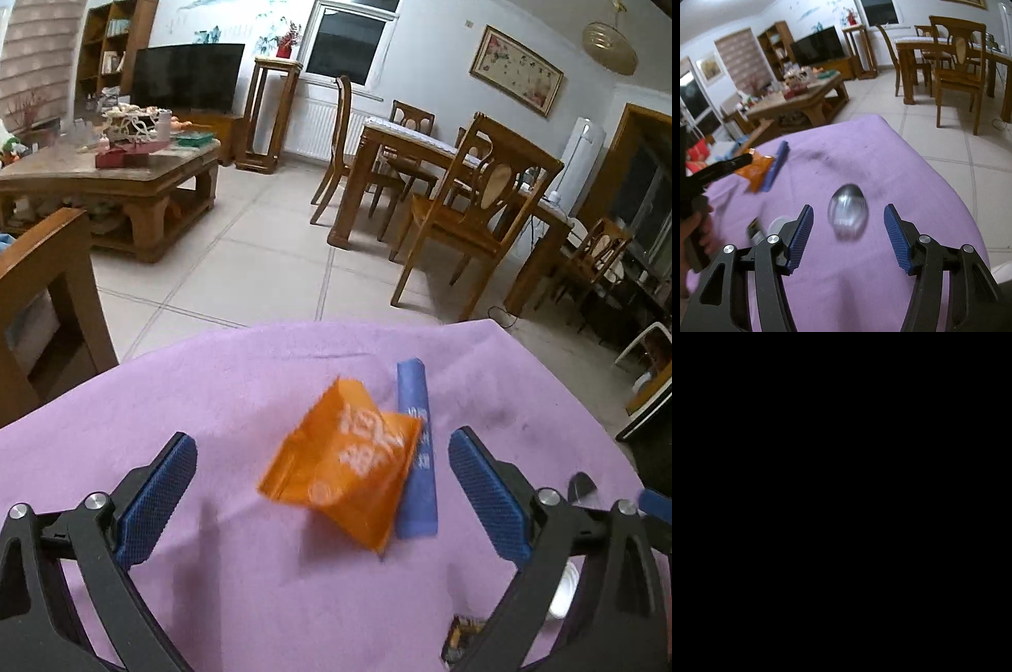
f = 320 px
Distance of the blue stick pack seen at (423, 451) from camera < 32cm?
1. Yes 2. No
1.

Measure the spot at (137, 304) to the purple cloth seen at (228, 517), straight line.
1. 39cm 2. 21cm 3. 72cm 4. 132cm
4.

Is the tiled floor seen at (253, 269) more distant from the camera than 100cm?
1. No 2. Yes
2.

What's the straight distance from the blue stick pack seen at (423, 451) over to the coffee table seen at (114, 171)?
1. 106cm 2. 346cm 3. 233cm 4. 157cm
4.

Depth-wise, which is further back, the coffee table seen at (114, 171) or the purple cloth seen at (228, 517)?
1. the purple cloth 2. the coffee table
2.

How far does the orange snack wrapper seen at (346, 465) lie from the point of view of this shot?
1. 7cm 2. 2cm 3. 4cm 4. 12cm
4.

